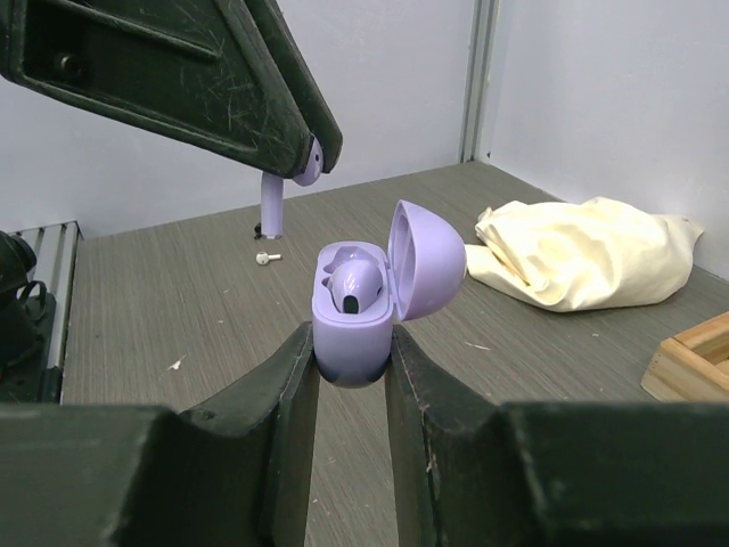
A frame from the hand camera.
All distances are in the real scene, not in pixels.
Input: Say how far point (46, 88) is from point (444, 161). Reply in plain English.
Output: Point (444, 161) lies at a distance from point (46, 88) of about 33.4 inches.
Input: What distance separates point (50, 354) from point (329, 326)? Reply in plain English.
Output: A string stretched from point (50, 354) to point (329, 326) would measure 17.7 inches.
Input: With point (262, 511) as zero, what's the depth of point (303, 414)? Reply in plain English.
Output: The distance from the camera to point (303, 414) exceeds that to point (262, 511) by 1.5 inches.
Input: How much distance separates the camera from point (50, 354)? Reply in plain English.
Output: The estimated depth of point (50, 354) from the camera is 17.1 inches.
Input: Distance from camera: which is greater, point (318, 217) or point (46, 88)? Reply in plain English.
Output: Comparing how far point (318, 217) and point (46, 88) are from the camera, the farther is point (318, 217).
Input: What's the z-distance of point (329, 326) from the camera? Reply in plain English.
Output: Measured from the camera, point (329, 326) is 4.1 inches away.
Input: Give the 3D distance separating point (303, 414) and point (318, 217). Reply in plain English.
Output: The estimated distance from point (318, 217) to point (303, 414) is 23.2 inches.
